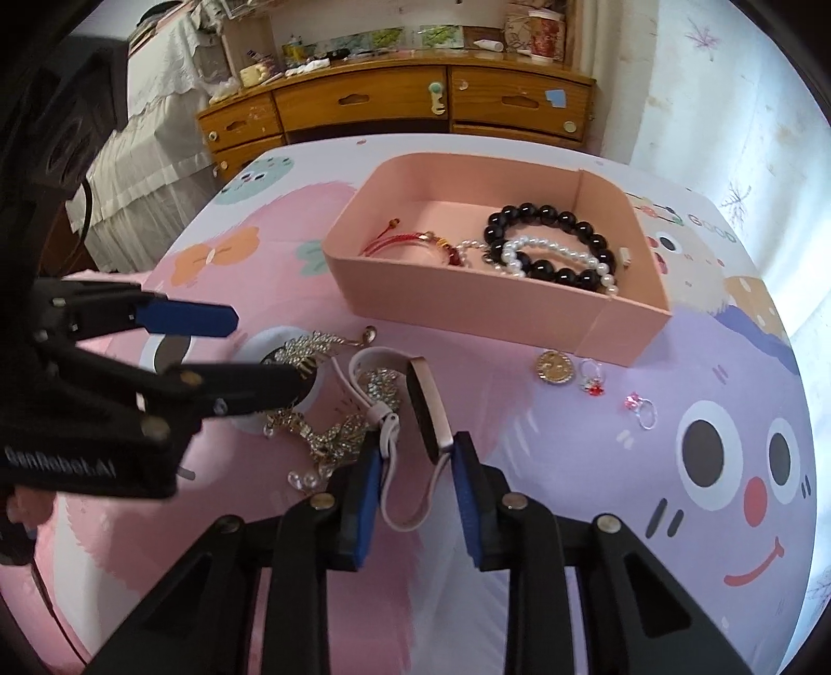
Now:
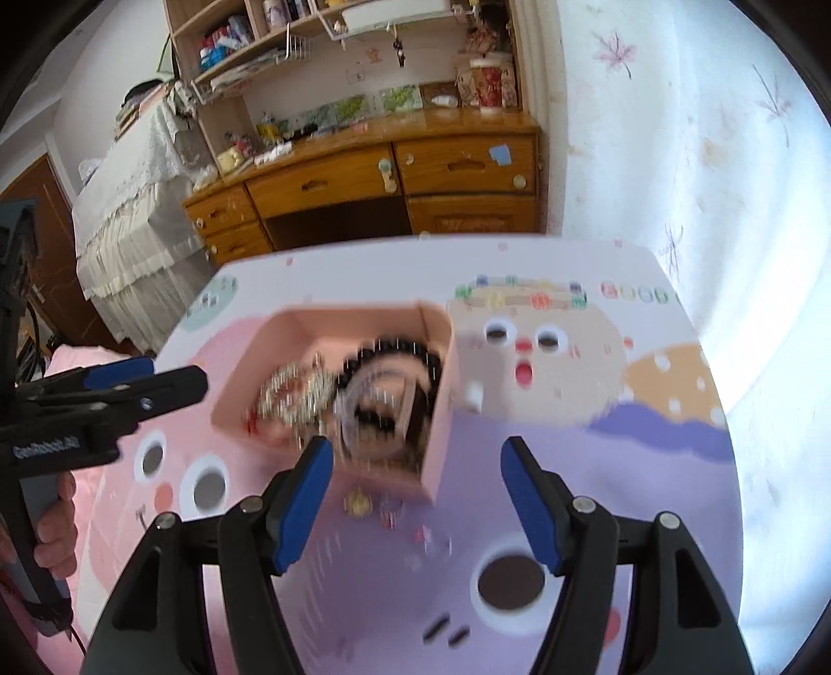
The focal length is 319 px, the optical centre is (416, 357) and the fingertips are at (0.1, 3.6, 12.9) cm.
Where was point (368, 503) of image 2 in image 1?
[566, 367]
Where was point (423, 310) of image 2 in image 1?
[583, 181]
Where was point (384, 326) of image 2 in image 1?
[528, 195]
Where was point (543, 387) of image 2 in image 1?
[676, 276]
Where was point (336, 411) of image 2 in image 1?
[504, 254]
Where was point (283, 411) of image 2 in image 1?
[420, 255]
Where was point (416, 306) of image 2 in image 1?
[578, 174]
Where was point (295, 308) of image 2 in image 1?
[423, 153]
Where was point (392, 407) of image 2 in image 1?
[572, 256]
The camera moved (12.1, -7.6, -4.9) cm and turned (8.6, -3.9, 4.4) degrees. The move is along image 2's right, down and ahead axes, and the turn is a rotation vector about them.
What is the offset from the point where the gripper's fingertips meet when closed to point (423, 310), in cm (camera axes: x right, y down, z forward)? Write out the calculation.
Match in image 1: (583, 181)
Lens distortion: too large to triangulate
Estimated depth ≈ 24.2 cm
Right of the camera = (x - centre x) · depth / focal length = (423 - 416) · 24.2 / 319 = 0.5 cm
Down from the camera = (y - centre y) · depth / focal length = (310 - 357) · 24.2 / 319 = -3.6 cm
From the fingertips = (right, down, depth) - fingertips = (0.5, -3.6, 24.2) - (0.1, 3.6, 12.9) = (0.4, -7.2, 11.3) cm
If I closed now, would that point be between the fingertips? no
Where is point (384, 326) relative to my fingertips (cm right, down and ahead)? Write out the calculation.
Match in image 1: (528, 195)
Lens distortion: too large to triangulate
Estimated depth ≈ 26.6 cm
Right of the camera = (x - centre x) · depth / focal length = (384 - 416) · 26.6 / 319 = -2.7 cm
Down from the camera = (y - centre y) · depth / focal length = (326 - 357) · 26.6 / 319 = -2.6 cm
From the fingertips = (right, down, depth) - fingertips = (-2.7, -2.6, 26.6) - (0.1, 3.6, 12.9) = (-2.8, -6.2, 13.7) cm
If I closed now, would that point be between the fingertips? no
